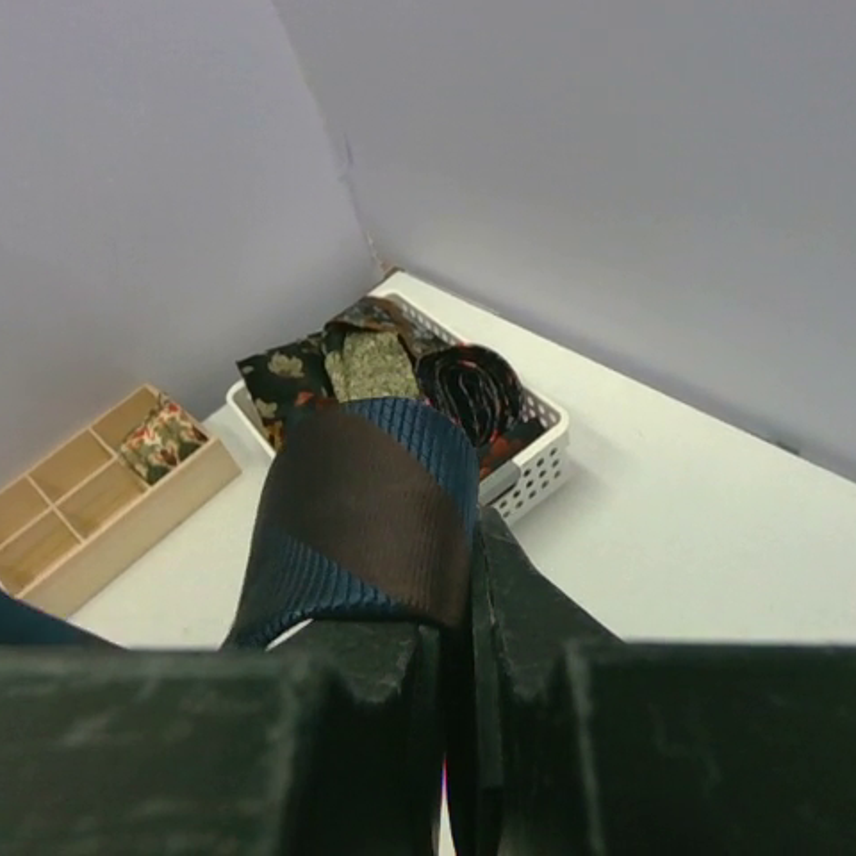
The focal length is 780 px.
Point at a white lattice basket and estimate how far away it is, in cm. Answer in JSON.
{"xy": [528, 477], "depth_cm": 64.3}
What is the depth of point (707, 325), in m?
0.653
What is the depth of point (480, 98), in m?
0.667
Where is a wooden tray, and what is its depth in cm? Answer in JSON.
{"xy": [77, 518], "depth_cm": 77.5}
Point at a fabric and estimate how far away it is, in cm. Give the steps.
Position in the image: (366, 364)
Edge pixels: (327, 368), (411, 364)
Span in pixels = √((411 − 327)² + (368 − 364)²) = 84 px
Real span ≈ 8.5 cm
Distance = focal length × real span ÷ span in pixels = 780 × 8.5 ÷ 84 = 78.9 cm
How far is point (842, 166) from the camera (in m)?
0.471
